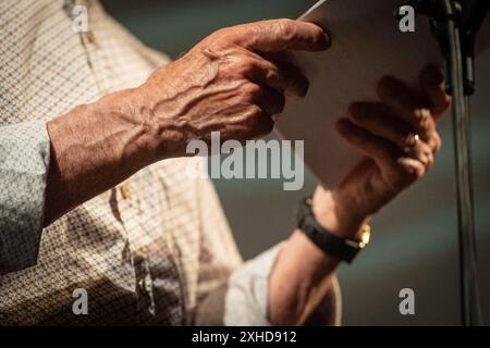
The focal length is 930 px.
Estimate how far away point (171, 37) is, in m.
1.085
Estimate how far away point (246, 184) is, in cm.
112.4
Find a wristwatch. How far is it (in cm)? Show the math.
Position in the image: (328, 237)
Edges: (298, 216), (357, 252)
Size in pixels = sqrt((357 - 298)^2 + (252 - 216)^2) = 69 px
Real size: about 6.8 cm
Depth = focal length * real size / size in pixels = 930 * 6.8 / 69 = 91.7 cm
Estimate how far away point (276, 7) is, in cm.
105.7
